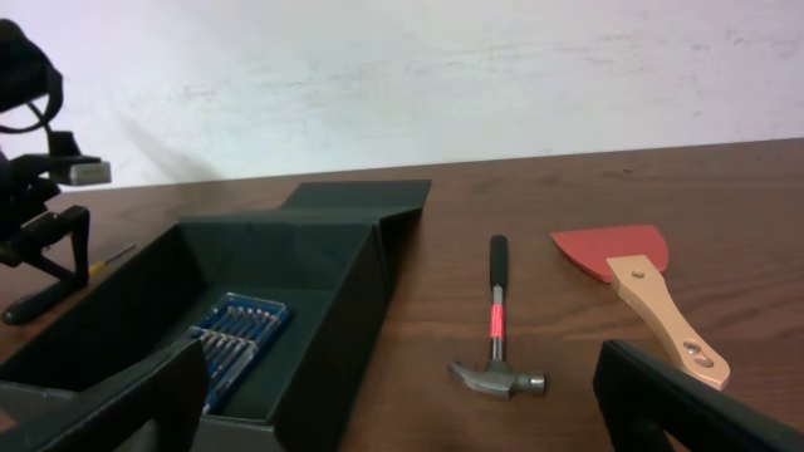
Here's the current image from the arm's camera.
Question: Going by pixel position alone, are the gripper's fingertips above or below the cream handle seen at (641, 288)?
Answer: In the camera image, the gripper's fingertips are below the cream handle seen at (641, 288).

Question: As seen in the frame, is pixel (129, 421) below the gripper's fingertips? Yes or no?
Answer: Yes.

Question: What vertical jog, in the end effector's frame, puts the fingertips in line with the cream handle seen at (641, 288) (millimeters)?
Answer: It's 105 millimeters down.

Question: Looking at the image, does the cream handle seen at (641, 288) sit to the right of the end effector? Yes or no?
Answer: Yes.

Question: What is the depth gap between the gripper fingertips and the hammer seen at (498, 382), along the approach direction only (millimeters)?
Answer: Estimated 129 millimeters.

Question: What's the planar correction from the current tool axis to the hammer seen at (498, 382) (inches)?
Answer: The gripper should go 2.6 inches to the right and 5.3 inches down.

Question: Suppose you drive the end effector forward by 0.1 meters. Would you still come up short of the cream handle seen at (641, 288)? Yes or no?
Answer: Yes.

